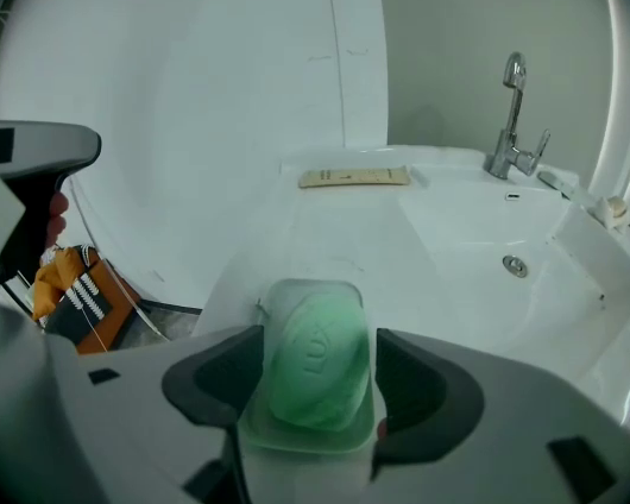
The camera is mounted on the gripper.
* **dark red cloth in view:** false
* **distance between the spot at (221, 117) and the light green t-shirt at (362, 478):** not visible
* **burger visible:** false
